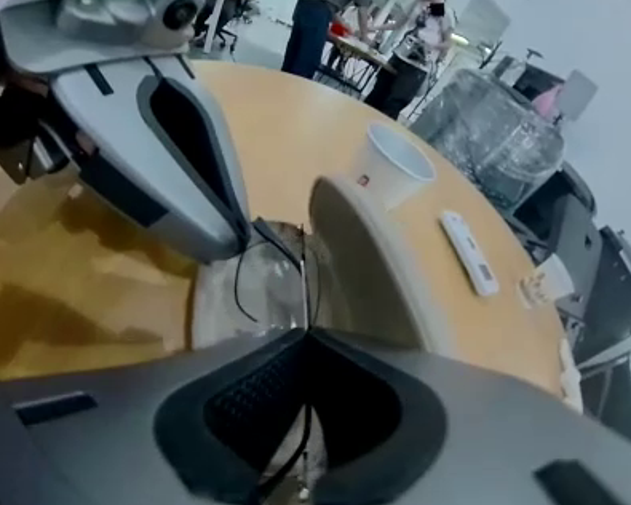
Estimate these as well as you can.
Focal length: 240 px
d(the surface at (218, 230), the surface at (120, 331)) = 8.4 cm
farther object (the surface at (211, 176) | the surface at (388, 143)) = the surface at (388, 143)
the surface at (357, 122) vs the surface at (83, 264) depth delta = 29.8 cm
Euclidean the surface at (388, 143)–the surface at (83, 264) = 25.8 cm
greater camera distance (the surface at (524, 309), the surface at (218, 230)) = the surface at (524, 309)
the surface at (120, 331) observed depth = 11.1 cm
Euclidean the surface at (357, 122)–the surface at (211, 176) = 38.3 cm
